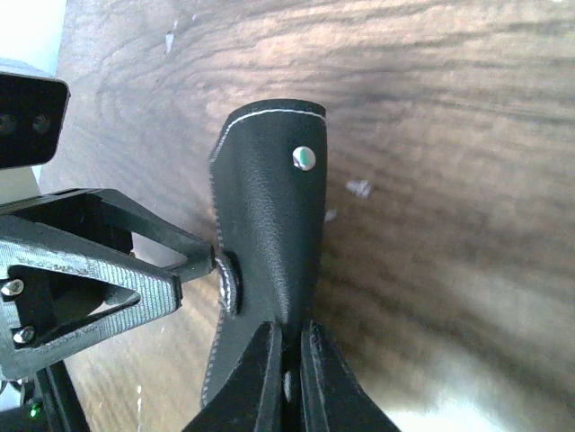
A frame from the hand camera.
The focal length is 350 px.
**Estimate, in the real 3D scene, the distance from the point at <193, 186> to the point at <531, 409>.
[1] 12.7 cm
[2] 18.1 cm**
2

**When you look at this photo, can you tell me which of the two, the point at <358, 52> or the point at <256, 295>, is positioned farther away from the camera that took it?
[1] the point at <358, 52>
[2] the point at <256, 295>**
1

**What's the distance from my viewpoint to the point at <521, 44>?
[1] 4.4 cm
[2] 20.6 cm
[3] 9.5 cm
[4] 2.0 cm**
3

